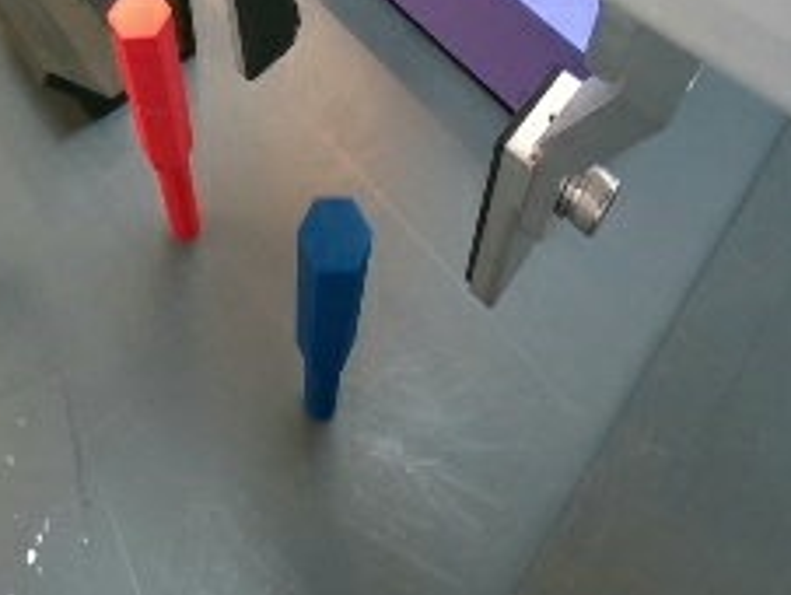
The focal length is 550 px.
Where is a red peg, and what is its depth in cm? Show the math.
Pixel: (162, 110)
Edges: (135, 120), (186, 107)
Size in the image = sqrt((186 - 135)^2 + (120 - 107)^2) = 53 px
Physical size ≈ 2.0 cm
Depth = focal length * physical size / size in the image = 550 * 2.0 / 53 = 20.8 cm
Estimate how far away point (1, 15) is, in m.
0.28
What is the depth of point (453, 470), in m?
0.24
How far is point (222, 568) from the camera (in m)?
0.21
